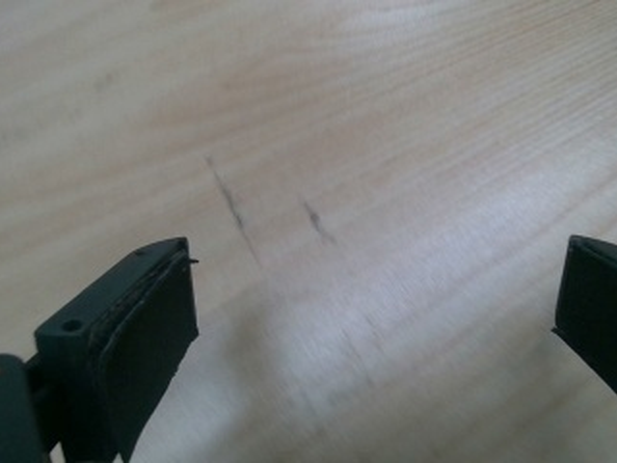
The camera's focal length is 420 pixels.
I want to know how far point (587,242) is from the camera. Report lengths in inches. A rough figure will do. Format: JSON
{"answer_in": 3}

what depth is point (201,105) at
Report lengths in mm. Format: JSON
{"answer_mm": 152}

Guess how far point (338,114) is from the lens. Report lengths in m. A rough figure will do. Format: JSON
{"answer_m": 0.14}

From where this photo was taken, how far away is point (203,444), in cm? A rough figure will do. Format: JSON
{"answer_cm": 11}

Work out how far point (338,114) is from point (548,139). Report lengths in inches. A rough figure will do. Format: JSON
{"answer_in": 3}

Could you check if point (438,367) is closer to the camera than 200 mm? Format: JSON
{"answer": true}

